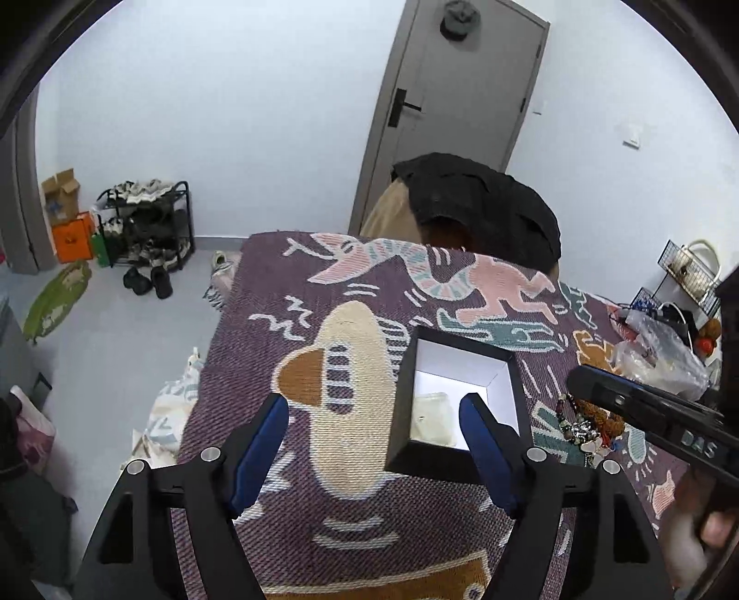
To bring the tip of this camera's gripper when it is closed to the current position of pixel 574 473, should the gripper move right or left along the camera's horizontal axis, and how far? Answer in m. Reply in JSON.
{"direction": "right", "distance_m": 0.061}

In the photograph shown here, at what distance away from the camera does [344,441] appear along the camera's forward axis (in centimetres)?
21.7

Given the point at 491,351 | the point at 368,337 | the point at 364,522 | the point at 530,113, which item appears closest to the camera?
the point at 364,522

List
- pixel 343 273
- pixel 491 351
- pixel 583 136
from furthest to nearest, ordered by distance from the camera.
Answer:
pixel 583 136 > pixel 343 273 > pixel 491 351

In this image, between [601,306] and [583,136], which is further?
[583,136]

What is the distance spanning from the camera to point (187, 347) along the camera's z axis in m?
1.086

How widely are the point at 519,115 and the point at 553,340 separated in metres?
1.680

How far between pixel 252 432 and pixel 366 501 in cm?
14.1

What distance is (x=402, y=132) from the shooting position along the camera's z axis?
1.320 m

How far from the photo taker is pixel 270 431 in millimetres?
95

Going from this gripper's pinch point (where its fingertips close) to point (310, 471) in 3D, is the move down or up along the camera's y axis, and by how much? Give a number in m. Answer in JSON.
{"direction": "down", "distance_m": 0.079}

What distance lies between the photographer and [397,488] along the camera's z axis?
7.64 inches

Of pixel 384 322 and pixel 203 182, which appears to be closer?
pixel 384 322

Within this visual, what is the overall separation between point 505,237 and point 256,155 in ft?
4.471

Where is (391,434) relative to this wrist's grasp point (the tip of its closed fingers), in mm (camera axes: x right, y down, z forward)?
(17, 58, 88)

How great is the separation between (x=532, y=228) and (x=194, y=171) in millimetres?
1690

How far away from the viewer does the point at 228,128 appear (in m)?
1.126

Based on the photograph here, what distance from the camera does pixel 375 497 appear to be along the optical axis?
18.6 cm

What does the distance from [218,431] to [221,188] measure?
5.397ft

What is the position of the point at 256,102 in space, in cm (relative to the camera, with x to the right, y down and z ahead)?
(-60.5, -114.6, 106.6)

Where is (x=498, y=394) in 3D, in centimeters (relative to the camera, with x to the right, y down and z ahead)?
(12.5, 7.3, 25.7)

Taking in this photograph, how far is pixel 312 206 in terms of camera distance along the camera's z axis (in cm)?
157.0

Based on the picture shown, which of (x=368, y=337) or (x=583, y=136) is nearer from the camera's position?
(x=368, y=337)

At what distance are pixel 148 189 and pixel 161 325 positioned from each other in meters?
0.768

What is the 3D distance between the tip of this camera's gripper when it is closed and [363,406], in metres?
0.122

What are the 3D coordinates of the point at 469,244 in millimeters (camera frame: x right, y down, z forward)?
(240, -187, 650)

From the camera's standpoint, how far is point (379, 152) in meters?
1.390
